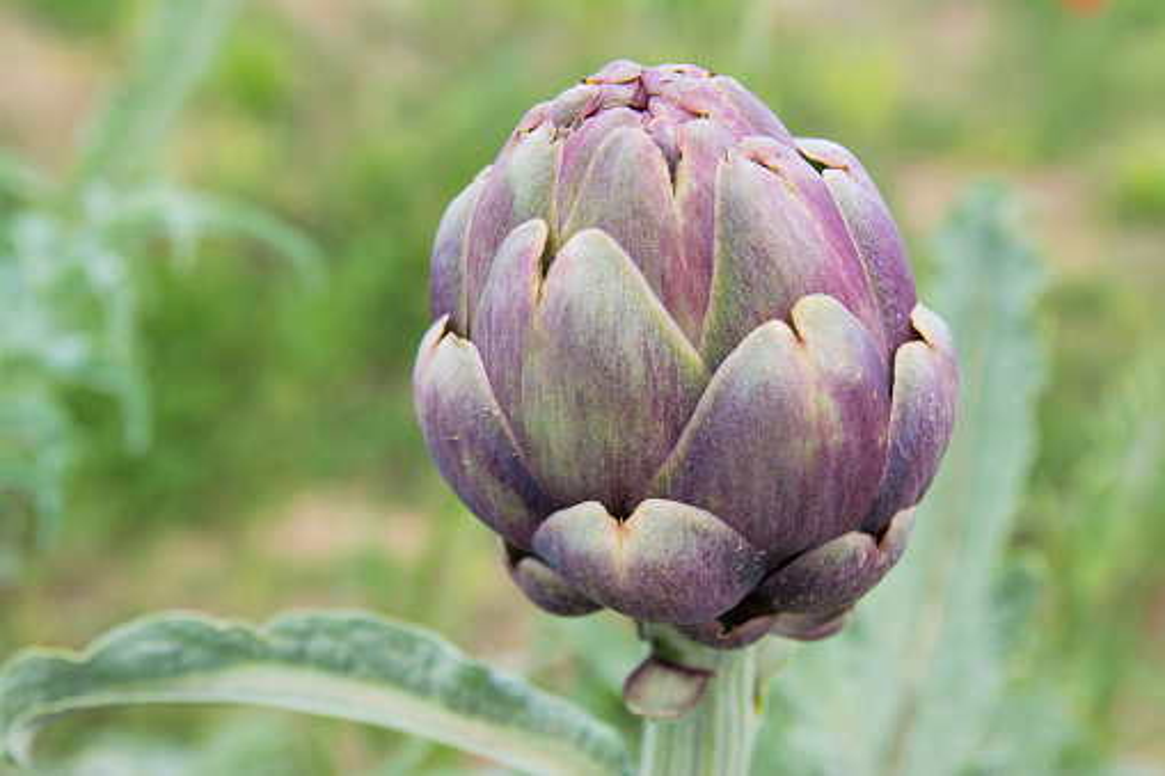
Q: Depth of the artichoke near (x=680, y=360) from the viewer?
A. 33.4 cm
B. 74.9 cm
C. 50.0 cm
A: A
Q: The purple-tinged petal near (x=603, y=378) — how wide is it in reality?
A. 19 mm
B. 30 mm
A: B
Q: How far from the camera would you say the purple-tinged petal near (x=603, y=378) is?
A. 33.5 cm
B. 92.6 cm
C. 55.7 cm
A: A
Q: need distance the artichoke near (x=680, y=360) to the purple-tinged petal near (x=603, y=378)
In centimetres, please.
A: 1.3 cm.
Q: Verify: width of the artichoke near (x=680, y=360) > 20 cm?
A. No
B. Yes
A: A
